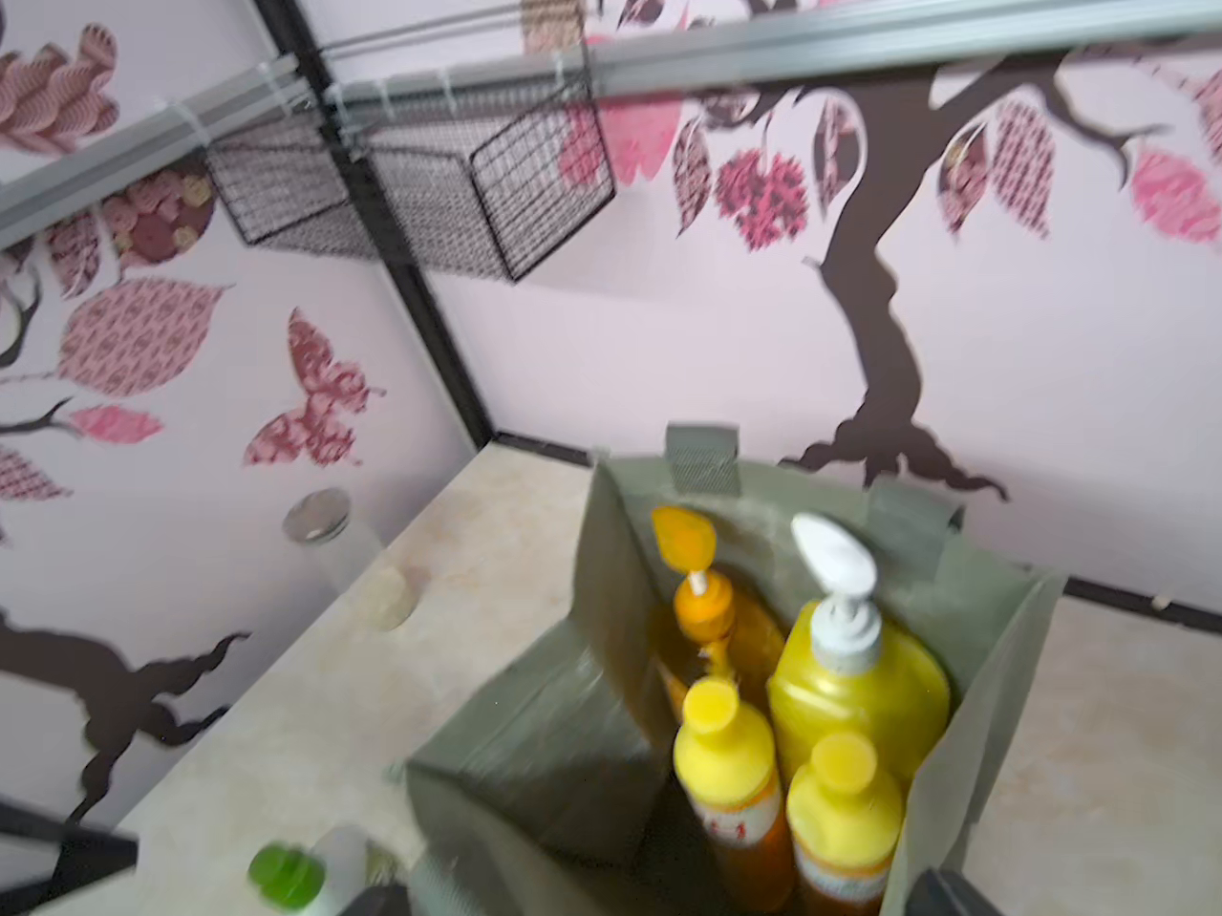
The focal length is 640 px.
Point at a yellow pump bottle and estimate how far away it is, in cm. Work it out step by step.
Position in the image: (861, 678)
Edges: (785, 647), (934, 659)
Apparent size = sqrt((934 - 785)^2 + (659 - 647)^2) = 149 px
Physical size: about 8.0 cm
Depth = focal length * physical size / apparent size = 640 * 8.0 / 149 = 34.4 cm
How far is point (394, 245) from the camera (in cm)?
76.4
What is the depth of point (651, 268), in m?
0.643
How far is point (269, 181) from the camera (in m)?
0.649
